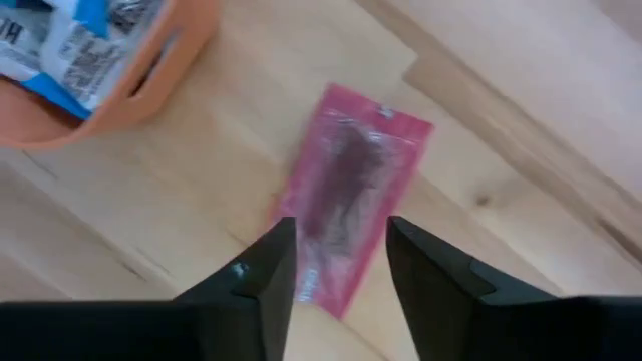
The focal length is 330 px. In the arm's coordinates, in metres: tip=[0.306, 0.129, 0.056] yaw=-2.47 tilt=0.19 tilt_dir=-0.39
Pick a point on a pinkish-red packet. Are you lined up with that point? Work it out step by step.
Pinkish-red packet: at (349, 191)
Going straight down, the gripper lands at: (351, 193)
Offset right in the picture ≈ -0.001 m
Offset up in the picture ≈ 0.001 m
Picture right, in the arm's axes = (cos(yaw), sin(yaw)) = (cos(-2.47), sin(-2.47)) = (-0.783, -0.622)
Picture up, in the arm's axes = (-sin(yaw), cos(yaw)) = (0.622, -0.783)
Move = offset right × picture right + offset up × picture up = -0.001 × (-0.783, -0.622) + 0.001 × (0.622, -0.783) = (0.001, 0.000) m
Goal = tip + move = (0.306, 0.129) + (0.001, 0.000) = (0.307, 0.129) m
Length of the move = √(0.001² + 0.000²) = 0.001 m
Lined up (within 0.02 m)? 0.001 < 0.02, so yes
